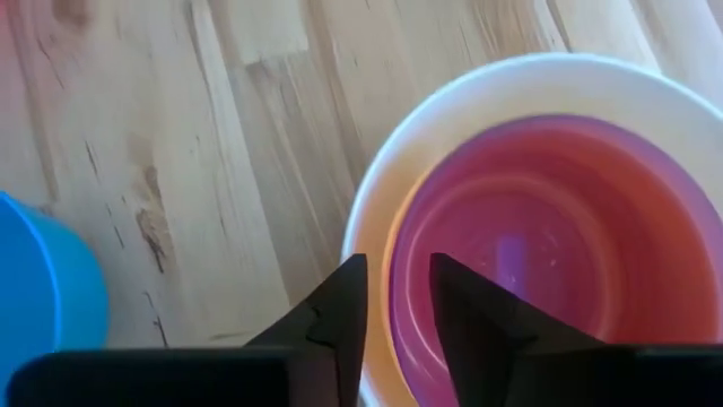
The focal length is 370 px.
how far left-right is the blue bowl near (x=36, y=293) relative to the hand That's 15.6 cm left.
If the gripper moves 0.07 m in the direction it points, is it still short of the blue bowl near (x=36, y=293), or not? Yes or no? no
